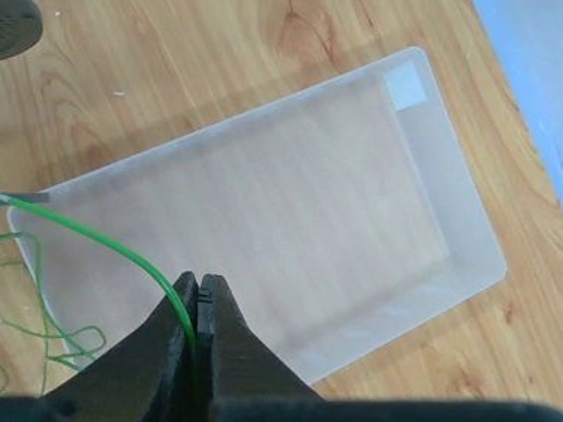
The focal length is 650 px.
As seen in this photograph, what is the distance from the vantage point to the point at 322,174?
47.1 cm

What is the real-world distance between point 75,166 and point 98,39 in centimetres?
8.6

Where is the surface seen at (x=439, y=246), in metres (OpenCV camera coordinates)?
(0.119, 0.027, 0.504)

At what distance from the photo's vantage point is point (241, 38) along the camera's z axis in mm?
454

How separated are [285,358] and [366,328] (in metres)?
0.060

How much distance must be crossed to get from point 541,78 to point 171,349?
1.640 feet

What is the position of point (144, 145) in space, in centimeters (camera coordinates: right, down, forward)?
(-9.2, -4.4, 42.5)

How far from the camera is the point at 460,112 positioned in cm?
52.1

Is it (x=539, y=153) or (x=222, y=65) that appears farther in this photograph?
(x=539, y=153)

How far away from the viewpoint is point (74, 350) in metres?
0.401

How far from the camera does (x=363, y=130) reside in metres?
0.485

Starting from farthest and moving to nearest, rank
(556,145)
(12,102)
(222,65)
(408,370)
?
(556,145) > (408,370) > (222,65) > (12,102)

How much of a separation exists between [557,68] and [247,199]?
26.2 centimetres

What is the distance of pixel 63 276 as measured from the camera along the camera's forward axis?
1.315ft

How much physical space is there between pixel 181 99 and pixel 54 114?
0.085 m

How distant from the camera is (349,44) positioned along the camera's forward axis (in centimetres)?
48.7

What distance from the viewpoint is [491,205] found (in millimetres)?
528

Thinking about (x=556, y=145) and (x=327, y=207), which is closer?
(x=327, y=207)

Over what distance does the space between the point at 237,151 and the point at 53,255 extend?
0.142 meters

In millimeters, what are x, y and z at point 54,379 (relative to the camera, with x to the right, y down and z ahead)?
(-144, 106, 396)

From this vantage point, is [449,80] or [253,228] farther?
[449,80]

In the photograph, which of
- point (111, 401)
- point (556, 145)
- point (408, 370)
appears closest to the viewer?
point (111, 401)

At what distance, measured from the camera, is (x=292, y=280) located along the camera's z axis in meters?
0.459
